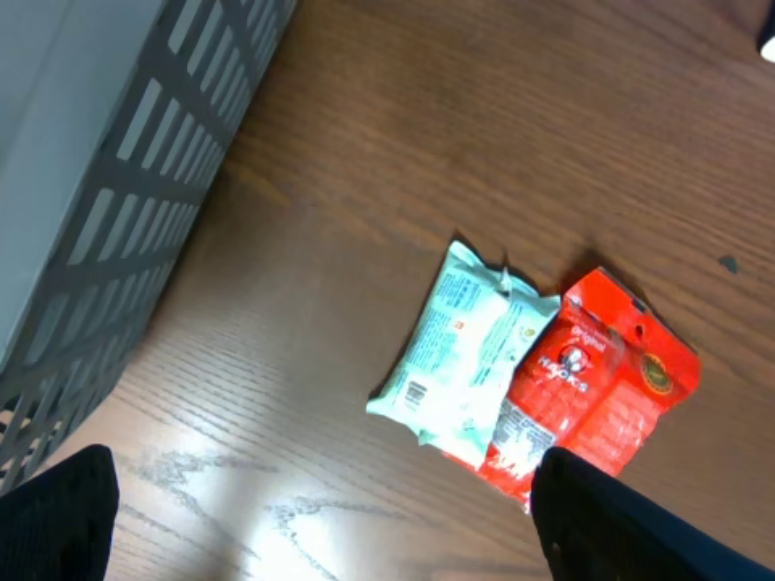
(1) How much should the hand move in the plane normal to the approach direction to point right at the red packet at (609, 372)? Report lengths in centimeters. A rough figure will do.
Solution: In the gripper's frame, pointing the fingers straight at the red packet at (609, 372) calls for a shift of 19 centimeters right and 12 centimeters down.
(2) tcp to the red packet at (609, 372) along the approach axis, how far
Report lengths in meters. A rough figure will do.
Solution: The forward offset of the red packet at (609, 372) from the gripper's fingertips along the gripper's pointing direction is 0.21 meters.
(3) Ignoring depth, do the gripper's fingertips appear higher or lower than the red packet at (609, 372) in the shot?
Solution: The gripper's fingertips are lower in the shot.
